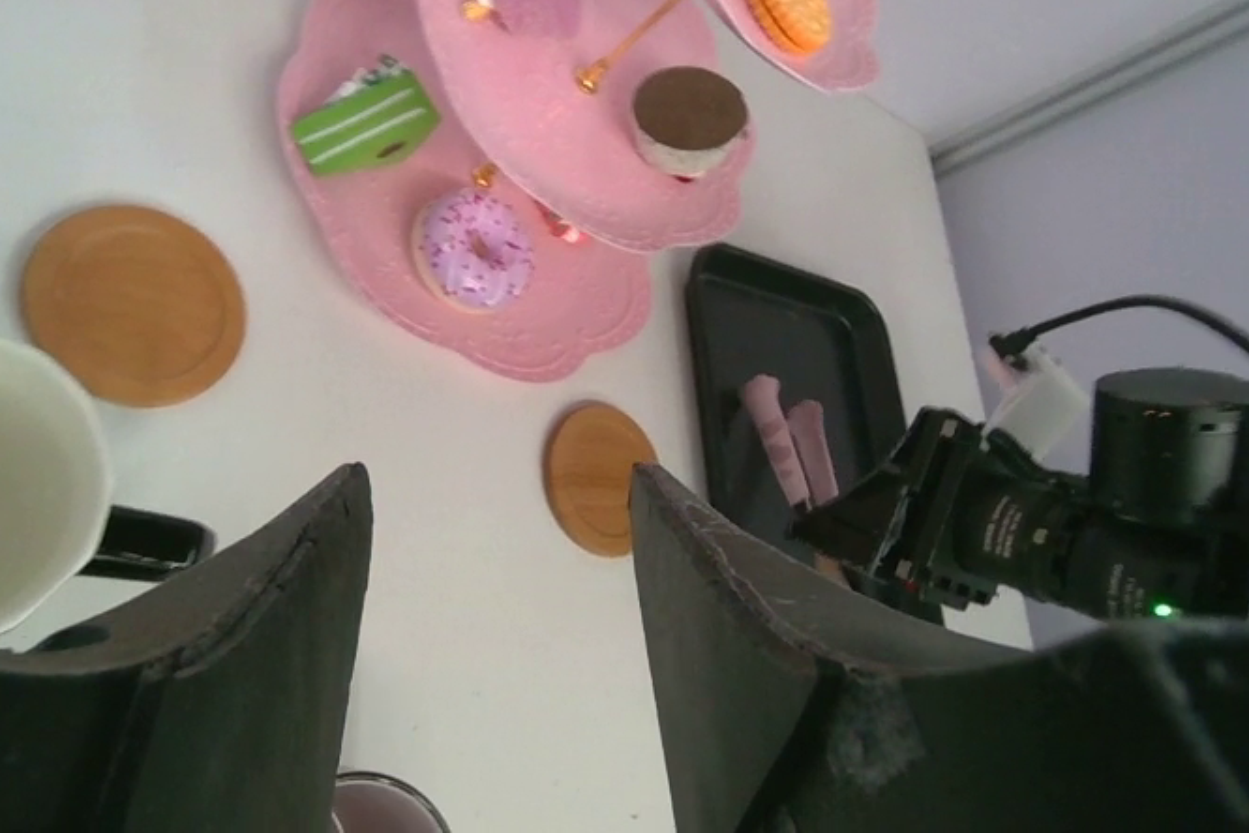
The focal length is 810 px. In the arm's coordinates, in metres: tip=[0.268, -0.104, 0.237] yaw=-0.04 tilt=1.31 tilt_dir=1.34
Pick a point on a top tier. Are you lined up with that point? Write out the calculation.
Top tier: at (552, 130)
Spot straight below the gripper: (173, 598)
Gap right in the picture ~ 0.115 m
Gap up in the picture ~ 0.211 m
Picture right, in the arm's axes = (cos(yaw), sin(yaw)) = (cos(-0.04), sin(-0.04)) = (0.999, -0.040)
Picture up, in the arm's axes = (-sin(yaw), cos(yaw)) = (0.040, 0.999)
Move = gap right * picture right + gap up * picture up = 0.115 * (0.999, -0.040) + 0.211 * (0.040, 0.999) = (0.123, 0.206) m
New position = tip + move = (0.268, -0.104) + (0.123, 0.206) = (0.391, 0.102) m
Distance to move = sqrt(0.123**2 + 0.206**2) = 0.240 m
Lined up (within 0.02 m)? 0.240 >= 0.02, so no
